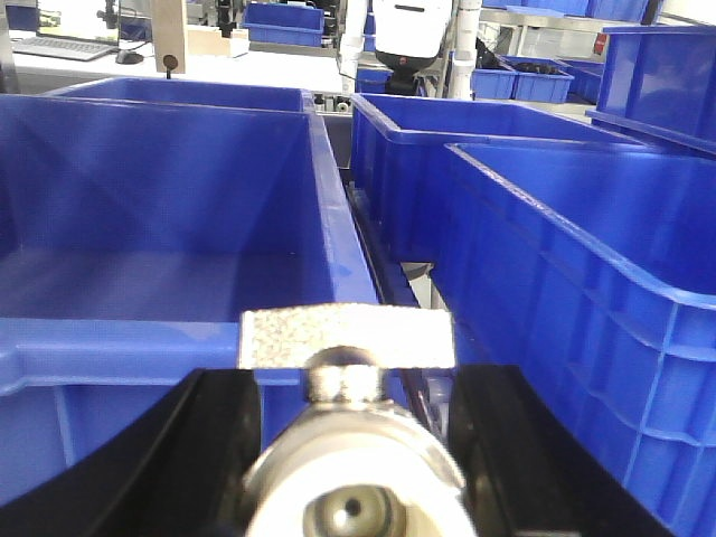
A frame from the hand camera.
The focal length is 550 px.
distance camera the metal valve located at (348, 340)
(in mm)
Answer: Roughly 101mm.
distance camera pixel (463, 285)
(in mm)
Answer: Roughly 547mm.
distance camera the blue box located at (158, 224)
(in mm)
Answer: Roughly 614mm.
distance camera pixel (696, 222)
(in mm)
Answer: Roughly 624mm.
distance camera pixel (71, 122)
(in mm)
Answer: Roughly 567mm.
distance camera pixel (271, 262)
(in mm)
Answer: Roughly 614mm.
